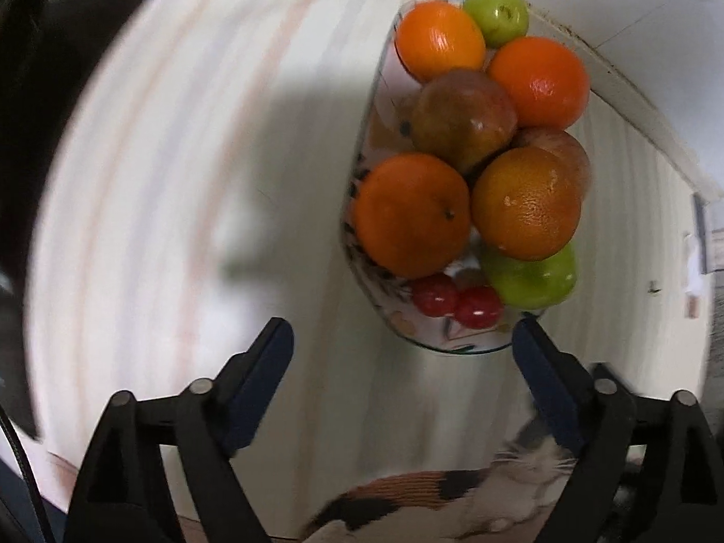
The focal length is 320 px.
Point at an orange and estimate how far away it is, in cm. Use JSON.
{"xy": [412, 207], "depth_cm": 15.0}
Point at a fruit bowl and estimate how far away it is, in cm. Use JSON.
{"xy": [386, 133], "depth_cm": 19.1}
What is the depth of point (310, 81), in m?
0.198
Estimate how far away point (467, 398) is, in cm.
20.9
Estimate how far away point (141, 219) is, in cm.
15.0
